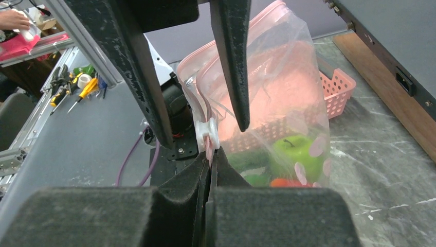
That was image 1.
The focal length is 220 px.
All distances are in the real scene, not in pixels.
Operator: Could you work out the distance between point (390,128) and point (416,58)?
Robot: 25.6 cm
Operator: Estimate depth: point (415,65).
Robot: 23.1 cm
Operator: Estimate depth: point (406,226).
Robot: 33.3 cm
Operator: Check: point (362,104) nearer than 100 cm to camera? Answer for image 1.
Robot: yes
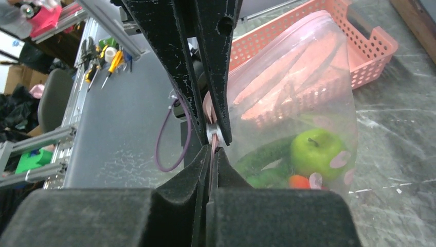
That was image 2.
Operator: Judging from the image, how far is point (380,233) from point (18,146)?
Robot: 101.0 cm
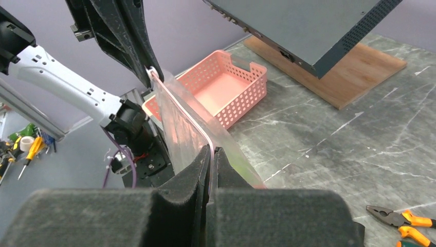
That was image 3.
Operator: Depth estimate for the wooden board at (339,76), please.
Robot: 58.7 cm
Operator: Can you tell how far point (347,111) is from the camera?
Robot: 52.1 cm
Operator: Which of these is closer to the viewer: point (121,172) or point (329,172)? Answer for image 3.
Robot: point (329,172)
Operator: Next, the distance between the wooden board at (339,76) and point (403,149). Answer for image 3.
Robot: 23.6 cm
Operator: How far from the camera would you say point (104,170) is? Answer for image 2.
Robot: 58.8 cm
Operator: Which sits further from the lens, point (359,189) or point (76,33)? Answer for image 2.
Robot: point (76,33)
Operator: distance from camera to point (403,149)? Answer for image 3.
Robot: 43.2 cm
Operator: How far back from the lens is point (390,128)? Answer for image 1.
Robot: 44.1 cm
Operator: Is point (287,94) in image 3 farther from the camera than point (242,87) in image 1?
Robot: yes
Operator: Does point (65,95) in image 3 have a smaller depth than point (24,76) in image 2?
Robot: yes
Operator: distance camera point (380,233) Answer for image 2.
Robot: 33.7 cm
